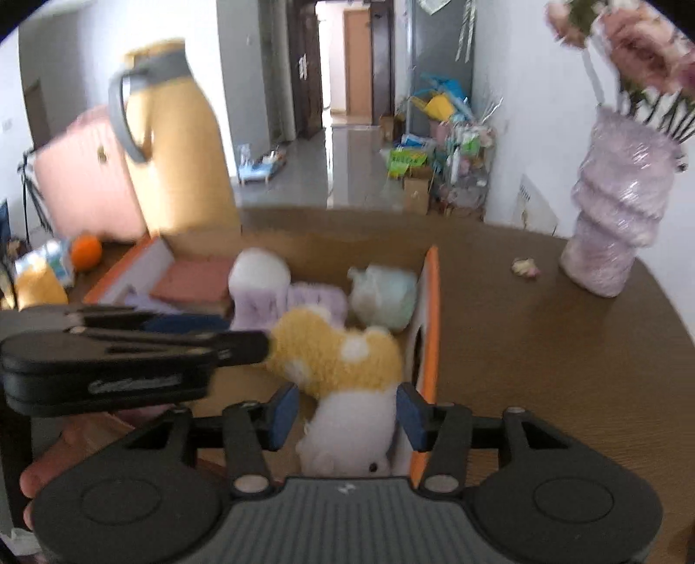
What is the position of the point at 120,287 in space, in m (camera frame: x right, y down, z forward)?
(-0.251, -0.026, 0.292)

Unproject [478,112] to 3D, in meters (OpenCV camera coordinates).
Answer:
(0.953, -1.459, 1.907)

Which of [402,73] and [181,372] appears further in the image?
[402,73]

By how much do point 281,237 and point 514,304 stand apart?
0.27 meters

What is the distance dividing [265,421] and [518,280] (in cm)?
37.3

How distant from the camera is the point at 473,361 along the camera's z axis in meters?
0.29

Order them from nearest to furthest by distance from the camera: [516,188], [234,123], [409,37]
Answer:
1. [516,188]
2. [409,37]
3. [234,123]

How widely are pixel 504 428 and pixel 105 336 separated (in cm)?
14.2

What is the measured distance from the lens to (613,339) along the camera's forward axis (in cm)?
29.1

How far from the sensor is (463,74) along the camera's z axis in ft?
6.72

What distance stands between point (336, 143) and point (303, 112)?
0.69 meters

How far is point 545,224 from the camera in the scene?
940 mm

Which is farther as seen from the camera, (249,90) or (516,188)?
(249,90)

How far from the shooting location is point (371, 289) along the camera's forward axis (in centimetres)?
28.0

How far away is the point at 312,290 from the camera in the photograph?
0.928 feet

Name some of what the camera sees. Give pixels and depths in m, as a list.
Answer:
- pink suitcase [82, 186]: 0.388 m
- orange-rimmed cardboard box [430, 304]: 0.245 m
- orange [86, 251]: 0.412 m
- lilac vase [617, 217]: 0.270 m
- tall yellow jug [173, 142]: 0.307 m

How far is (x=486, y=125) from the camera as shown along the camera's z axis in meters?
1.70

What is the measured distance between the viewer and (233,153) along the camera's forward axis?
2.50 meters
